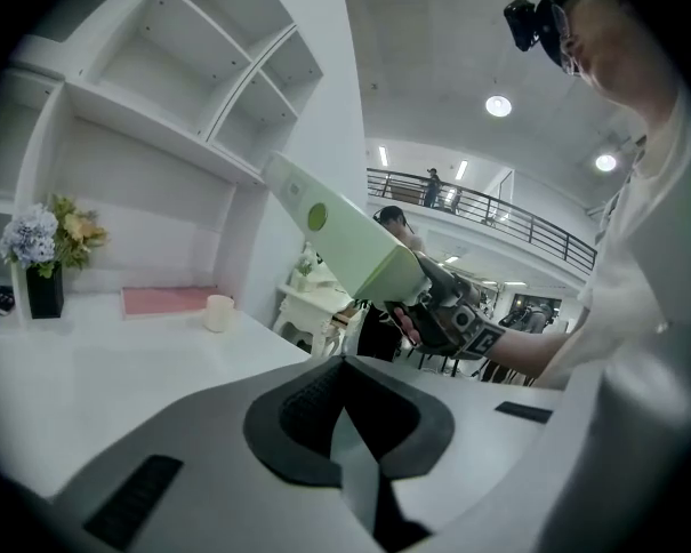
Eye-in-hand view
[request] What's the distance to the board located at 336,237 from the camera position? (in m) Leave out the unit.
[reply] 0.165
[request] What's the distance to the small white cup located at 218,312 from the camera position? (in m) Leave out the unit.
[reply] 0.434
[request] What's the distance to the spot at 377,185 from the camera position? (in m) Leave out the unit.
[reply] 4.134
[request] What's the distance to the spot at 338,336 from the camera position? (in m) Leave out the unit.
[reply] 1.434
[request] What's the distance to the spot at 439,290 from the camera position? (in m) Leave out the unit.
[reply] 0.257
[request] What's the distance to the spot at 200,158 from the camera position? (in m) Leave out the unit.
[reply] 0.384
